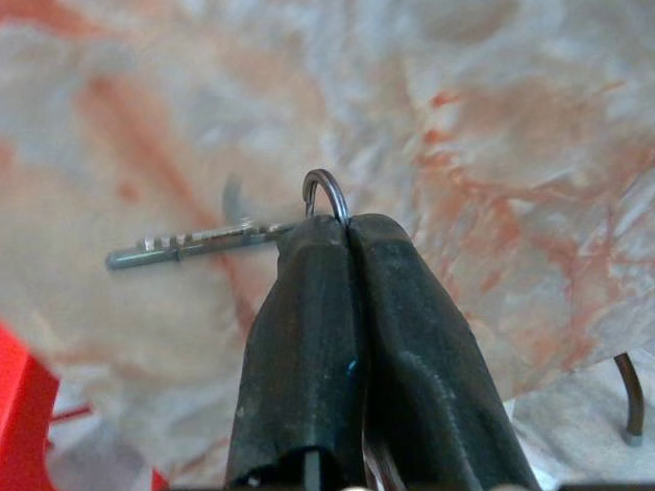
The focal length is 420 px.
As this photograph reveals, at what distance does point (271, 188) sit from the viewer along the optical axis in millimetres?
258

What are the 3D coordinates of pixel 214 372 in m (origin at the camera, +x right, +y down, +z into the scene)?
(-0.091, 0.102, 0.337)

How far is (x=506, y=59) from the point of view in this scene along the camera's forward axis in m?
0.259

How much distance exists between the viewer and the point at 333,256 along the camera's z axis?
0.070 meters

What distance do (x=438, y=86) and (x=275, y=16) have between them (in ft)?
0.348

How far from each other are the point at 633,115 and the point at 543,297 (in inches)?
7.09

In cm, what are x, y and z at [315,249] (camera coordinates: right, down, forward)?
(-0.2, 0.1, 7.1)

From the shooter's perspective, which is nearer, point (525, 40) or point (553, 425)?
point (525, 40)

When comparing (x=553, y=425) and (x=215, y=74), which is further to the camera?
(x=553, y=425)

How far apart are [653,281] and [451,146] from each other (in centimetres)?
34.7

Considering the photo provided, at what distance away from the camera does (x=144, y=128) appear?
215 millimetres

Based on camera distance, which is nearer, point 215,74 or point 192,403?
point 215,74

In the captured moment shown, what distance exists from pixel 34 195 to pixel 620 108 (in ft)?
1.275

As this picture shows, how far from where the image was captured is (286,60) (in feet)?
0.716

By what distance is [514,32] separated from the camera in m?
0.251

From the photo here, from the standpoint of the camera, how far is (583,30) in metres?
0.266

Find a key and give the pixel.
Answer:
(189, 243)

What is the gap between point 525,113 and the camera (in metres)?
0.286
